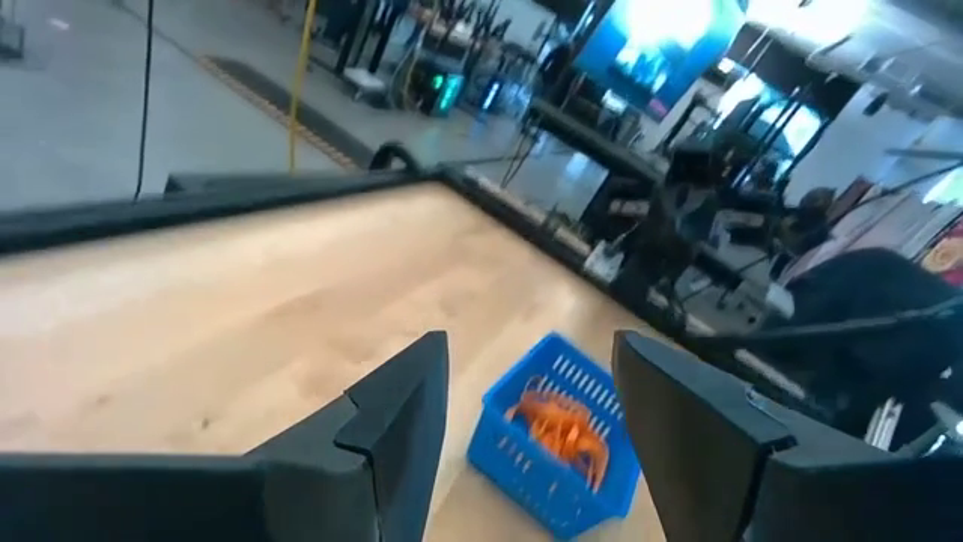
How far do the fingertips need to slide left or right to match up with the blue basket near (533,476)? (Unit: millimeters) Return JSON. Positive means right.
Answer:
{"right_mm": 20}
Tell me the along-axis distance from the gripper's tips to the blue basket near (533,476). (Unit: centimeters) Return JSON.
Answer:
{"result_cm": 15.4}
